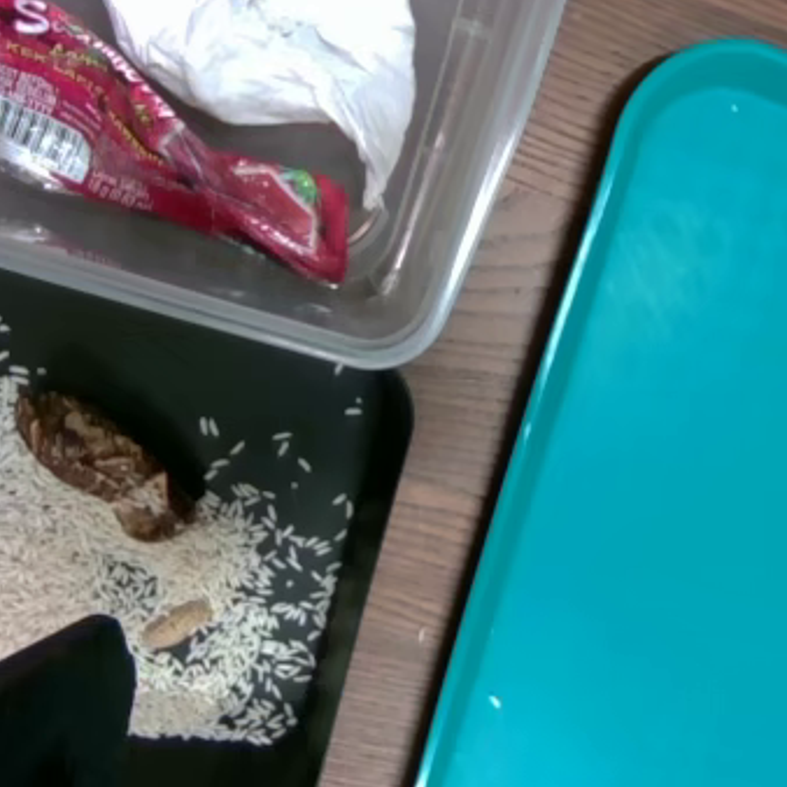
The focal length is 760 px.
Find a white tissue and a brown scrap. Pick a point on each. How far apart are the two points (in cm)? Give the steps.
White tissue: pixel (285, 38), depth ≈ 24.1 cm
Brown scrap: pixel (98, 457), depth ≈ 26.1 cm
Gap in the image plane ≈ 15.3 cm
Depth gap = 26.1 − 24.1 = 2.0 cm
Distance = √(gap in the image plane² + depth gap²) = √(15.3² + 2.0²) = 15.4 cm
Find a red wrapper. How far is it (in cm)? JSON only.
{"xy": [147, 143], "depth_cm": 23.0}
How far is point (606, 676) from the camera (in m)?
0.332
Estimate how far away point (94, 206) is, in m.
0.259
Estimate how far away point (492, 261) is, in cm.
29.6
